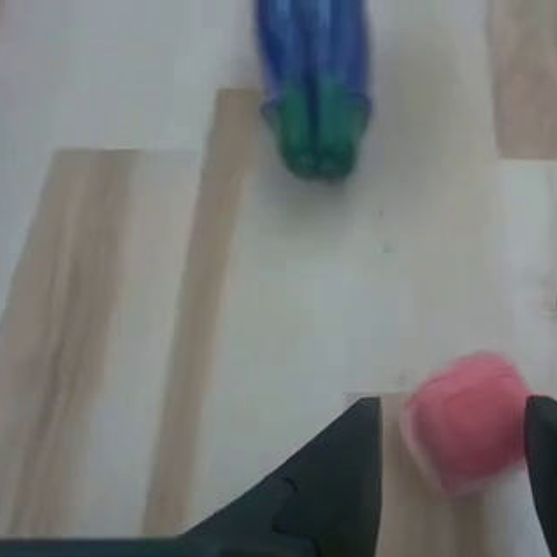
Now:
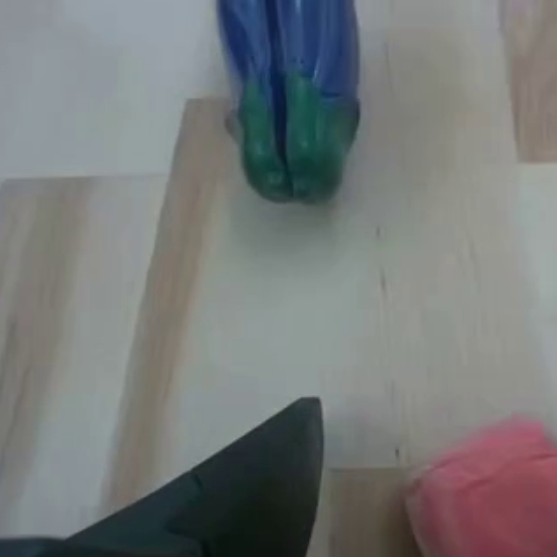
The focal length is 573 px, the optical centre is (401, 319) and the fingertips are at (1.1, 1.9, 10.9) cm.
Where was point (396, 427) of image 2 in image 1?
[399, 363]
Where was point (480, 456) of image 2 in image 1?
[462, 375]
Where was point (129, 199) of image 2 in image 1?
[171, 170]
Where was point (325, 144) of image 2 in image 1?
[347, 134]
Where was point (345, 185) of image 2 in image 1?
[357, 169]
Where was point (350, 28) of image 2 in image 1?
[366, 39]
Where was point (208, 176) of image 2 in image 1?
[239, 155]
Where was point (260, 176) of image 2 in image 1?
[295, 159]
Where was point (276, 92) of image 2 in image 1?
[309, 90]
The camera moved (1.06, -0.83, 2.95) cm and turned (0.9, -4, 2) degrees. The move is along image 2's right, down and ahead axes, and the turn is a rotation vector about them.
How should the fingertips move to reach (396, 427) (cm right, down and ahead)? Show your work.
Same point in image 1: (399, 363)
Lens distortion: small
Without the rotation = (399, 363) rotated by (-0.9, 4, -2) degrees = (441, 372)
Disparity in y = 372 - 427 = -55 px
Pixels from centre = 372 - 319 = 53 px
Depth = (focal length × move down - pixels from centre × move ahead) / disparity = (573 × (-0.83) - 53 × 2.95) / (-55) = (-475.59 - 156.35) / (-55) = -631.94 / (-55) = 11.5 cm
Right of the camera = (x - centre x) × depth / focal length = (396 - 401) × 11.5 / 573 = -0.1 cm
Down from the camera = (y - centre y) × depth / focal length = (427 - 319) × 11.5 / 573 = 2.2 cm
From the fingertips = (right, down, depth) - fingertips = (-0.1, 2.2, 11.5) - (1.1, 1.9, 10.9) = (-1.2, 0.3, 0.6) cm
If I closed now, would that point be between the fingertips? yes
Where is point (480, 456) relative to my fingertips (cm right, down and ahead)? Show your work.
Same point in image 1: (462, 375)
Lens distortion: small
Without the rotation = (462, 375) rotated by (-0.9, 4, -2) degrees = (505, 382)
Disparity in y = 382 - 456 = -74 px
Pixels from centre = 382 - 319 = 63 px
Depth = (focal length × move down - pixels from centre × move ahead) / disparity = (573 × (-0.83) - 63 × 2.95) / (-74) = (-475.59 - 185.85) / (-74) = -661.44 / (-74) = 8.9 cm
Right of the camera = (x - centre x) × depth / focal length = (480 - 401) × 8.9 / 573 = 1.2 cm
Down from the camera = (y - centre y) × depth / focal length = (456 - 319) × 8.9 / 573 = 2.1 cm
From the fingertips = (right, down, depth) - fingertips = (1.2, 2.1, 8.9) - (1.1, 1.9, 10.9) = (0.1, 0.2, -2.0) cm
If I closed now, would that point be between the fingertips? yes
